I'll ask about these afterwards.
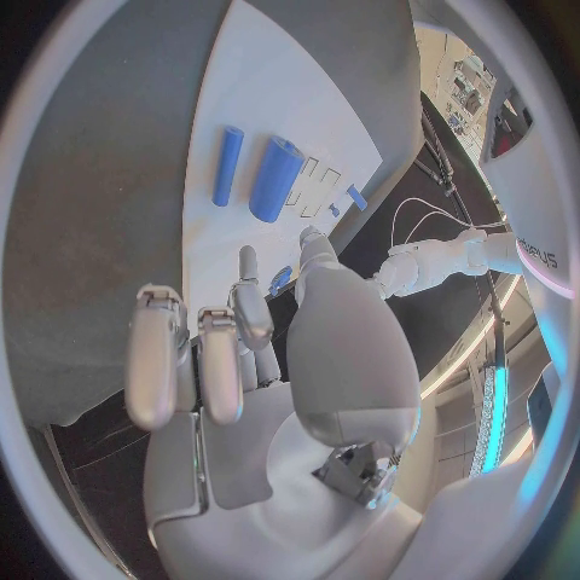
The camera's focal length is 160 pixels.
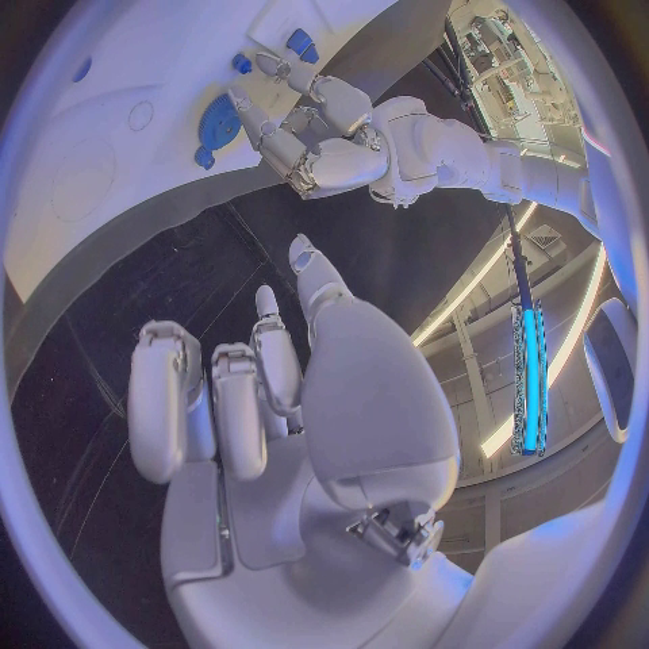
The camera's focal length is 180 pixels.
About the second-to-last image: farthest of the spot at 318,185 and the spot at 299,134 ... the spot at 318,185
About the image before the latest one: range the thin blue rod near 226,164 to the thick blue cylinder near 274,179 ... 1.7 inches
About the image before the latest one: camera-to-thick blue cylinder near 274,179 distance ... 4.9 inches
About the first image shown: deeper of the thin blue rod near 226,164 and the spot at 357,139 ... the spot at 357,139
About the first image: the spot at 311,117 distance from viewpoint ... 4.7 inches
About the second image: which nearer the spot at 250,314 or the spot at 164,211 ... the spot at 164,211
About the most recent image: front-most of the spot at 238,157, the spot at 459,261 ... the spot at 238,157
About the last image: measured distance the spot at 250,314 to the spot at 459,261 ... 47.4 inches
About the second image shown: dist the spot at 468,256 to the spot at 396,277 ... 19.1 inches
